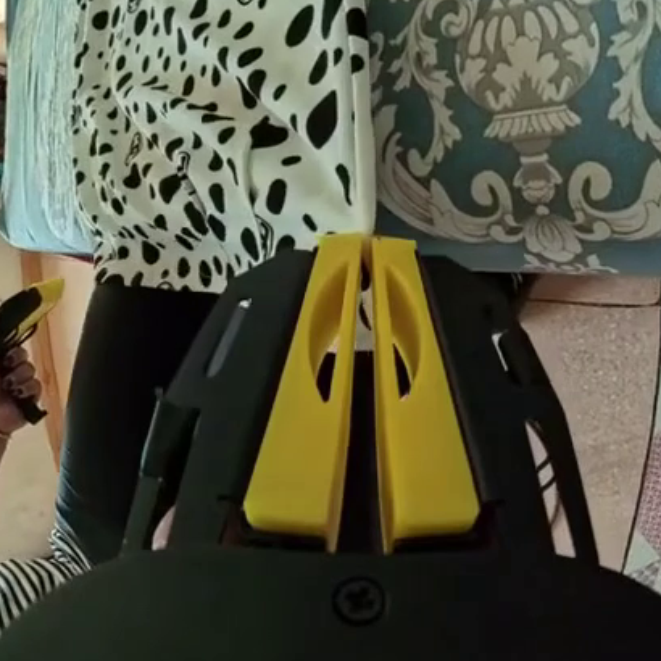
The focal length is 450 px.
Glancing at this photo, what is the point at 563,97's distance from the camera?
22.9 centimetres

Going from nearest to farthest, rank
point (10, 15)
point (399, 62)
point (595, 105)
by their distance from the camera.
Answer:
1. point (595, 105)
2. point (399, 62)
3. point (10, 15)

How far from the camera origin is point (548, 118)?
9.38 inches

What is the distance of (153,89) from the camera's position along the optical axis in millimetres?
532

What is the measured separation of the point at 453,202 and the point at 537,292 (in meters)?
0.827

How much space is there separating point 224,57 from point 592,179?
0.390 meters

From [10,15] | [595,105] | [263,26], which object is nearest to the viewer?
[595,105]

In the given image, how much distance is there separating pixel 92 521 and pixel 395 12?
0.722 m

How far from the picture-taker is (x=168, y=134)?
0.505m

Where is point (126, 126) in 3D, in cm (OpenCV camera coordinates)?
(-31.9, -30.0, 60.6)

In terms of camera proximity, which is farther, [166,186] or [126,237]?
[126,237]

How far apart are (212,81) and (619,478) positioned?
1196 mm

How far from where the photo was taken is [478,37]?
0.257 metres

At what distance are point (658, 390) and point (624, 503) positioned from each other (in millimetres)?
323

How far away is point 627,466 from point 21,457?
5118 millimetres

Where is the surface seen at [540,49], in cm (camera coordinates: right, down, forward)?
(13.4, -17.5, 23.0)

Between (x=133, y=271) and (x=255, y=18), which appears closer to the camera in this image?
(x=255, y=18)

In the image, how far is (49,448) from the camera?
4329mm

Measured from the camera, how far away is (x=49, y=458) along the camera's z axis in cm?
432.6

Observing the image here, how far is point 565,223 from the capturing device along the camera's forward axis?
0.264 meters

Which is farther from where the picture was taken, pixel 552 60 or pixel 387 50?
pixel 387 50

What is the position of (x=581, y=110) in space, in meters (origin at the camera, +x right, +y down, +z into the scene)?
(0.152, -0.128, 0.224)

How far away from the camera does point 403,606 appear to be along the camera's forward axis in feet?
0.166
